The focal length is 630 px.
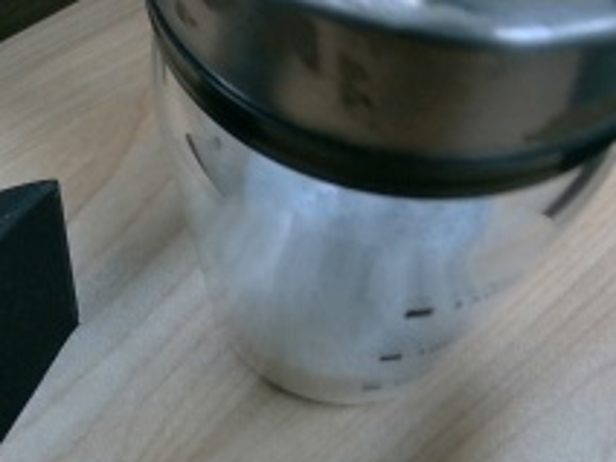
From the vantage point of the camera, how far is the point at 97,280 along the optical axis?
0.476 feet

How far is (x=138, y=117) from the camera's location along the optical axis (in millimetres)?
162

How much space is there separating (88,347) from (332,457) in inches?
2.26

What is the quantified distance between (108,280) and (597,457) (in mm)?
113

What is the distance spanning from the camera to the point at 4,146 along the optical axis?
15.6 cm

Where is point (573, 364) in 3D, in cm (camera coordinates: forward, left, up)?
(14.2, -5.9, -3.0)

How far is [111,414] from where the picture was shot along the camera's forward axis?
13.4 centimetres

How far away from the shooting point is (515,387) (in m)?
0.139

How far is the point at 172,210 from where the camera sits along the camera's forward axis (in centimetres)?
15.3

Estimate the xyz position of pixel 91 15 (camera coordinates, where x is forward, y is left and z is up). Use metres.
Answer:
(0.177, 0.062, 0.061)

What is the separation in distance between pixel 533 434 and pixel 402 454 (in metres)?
0.029

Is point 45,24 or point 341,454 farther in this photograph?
point 45,24

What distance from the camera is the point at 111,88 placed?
166 mm

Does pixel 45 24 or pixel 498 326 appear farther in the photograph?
pixel 45 24

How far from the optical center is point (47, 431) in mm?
132

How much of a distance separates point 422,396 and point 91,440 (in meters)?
0.070

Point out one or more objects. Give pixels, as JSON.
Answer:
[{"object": "steel-lidded jar", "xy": [396, 143]}]
